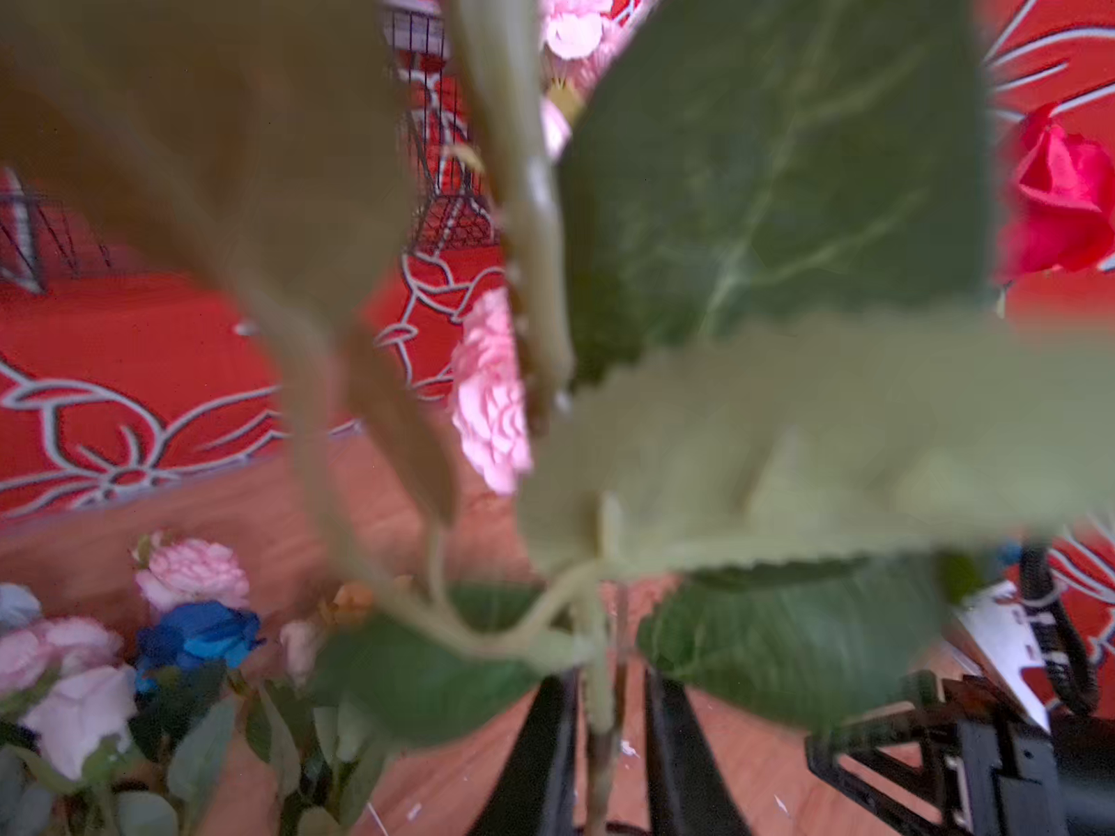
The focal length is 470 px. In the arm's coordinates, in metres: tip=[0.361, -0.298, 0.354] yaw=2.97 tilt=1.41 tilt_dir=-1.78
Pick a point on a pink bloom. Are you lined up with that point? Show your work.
Pink bloom: at (193, 570)
Going straight down, the gripper lands at: (602, 673)
Offset right in the picture ≈ -0.247 m
Offset up in the picture ≈ 0.169 m
Picture right, in the arm's axes = (cos(yaw), sin(yaw)) = (cos(2.97), sin(2.97)) = (-0.985, 0.171)
Picture up, in the arm's axes = (-sin(yaw), cos(yaw)) = (-0.171, -0.985)
Move = offset right × picture right + offset up × picture up = -0.247 × (-0.985, 0.171) + 0.169 × (-0.171, -0.985) = (0.214, -0.209) m
Goal = tip + move = (0.361, -0.298) + (0.214, -0.209) = (0.575, -0.507) m
Length of the move = √(0.214² + (-0.209)²) = 0.299 m
Lined up (within 0.02 m)? 0.299 ≥ 0.02, so no
